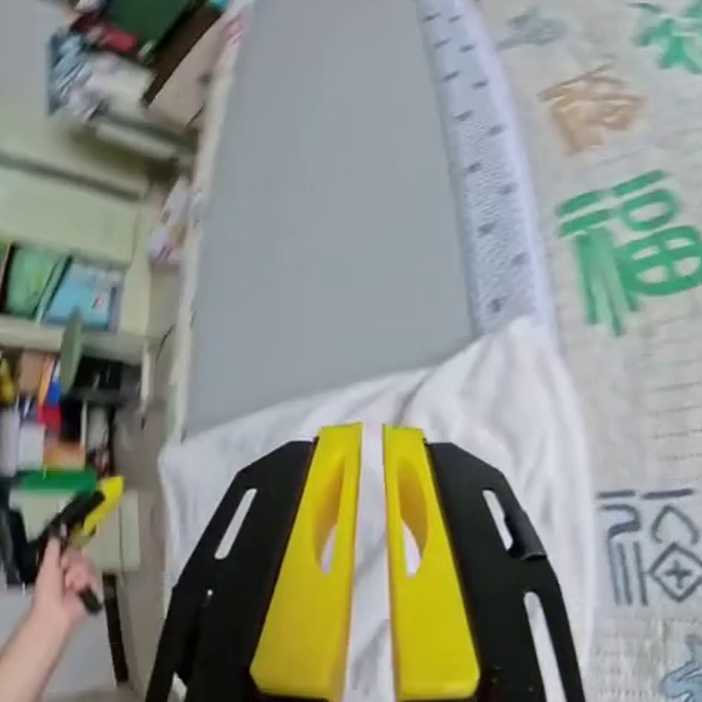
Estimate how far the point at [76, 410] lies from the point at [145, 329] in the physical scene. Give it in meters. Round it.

0.81

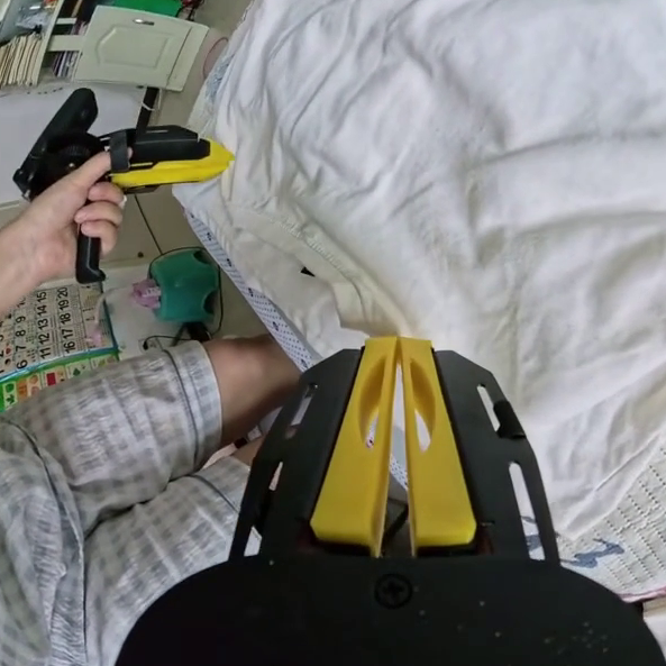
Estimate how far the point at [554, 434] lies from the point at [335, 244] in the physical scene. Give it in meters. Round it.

0.25

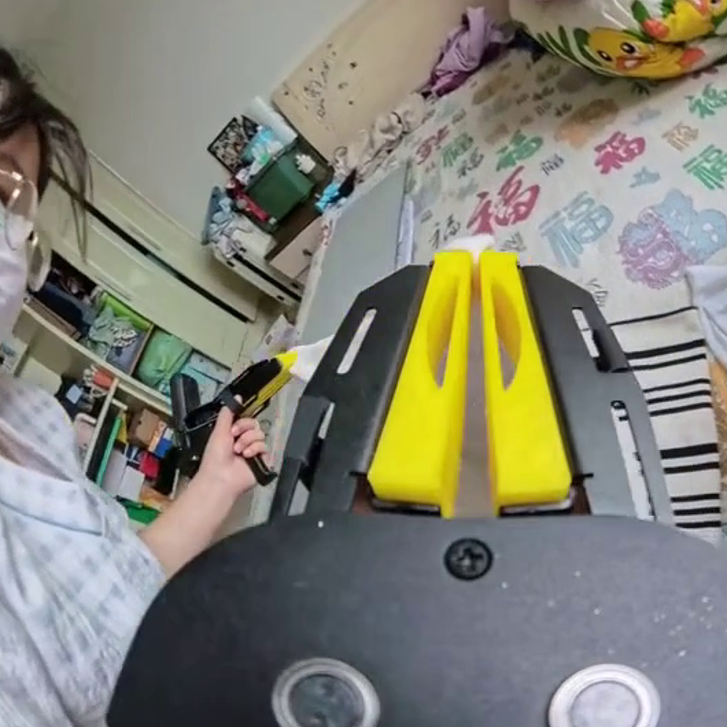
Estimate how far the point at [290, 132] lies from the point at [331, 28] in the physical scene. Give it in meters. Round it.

0.87

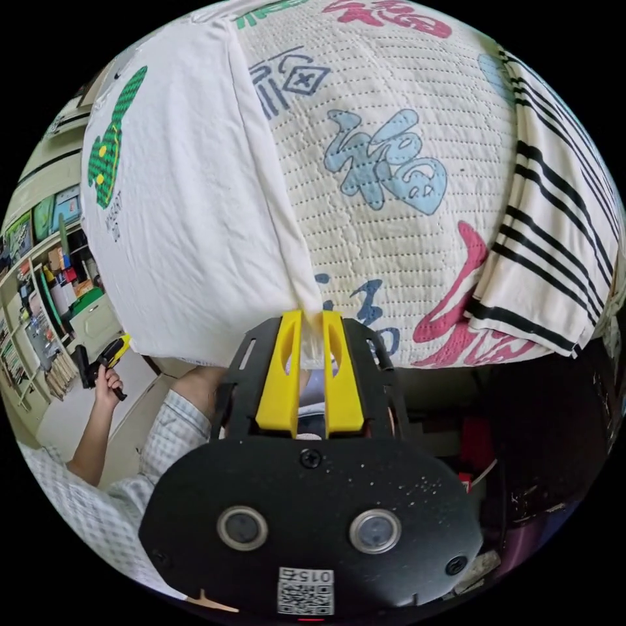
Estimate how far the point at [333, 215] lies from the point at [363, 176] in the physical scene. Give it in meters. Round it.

0.04

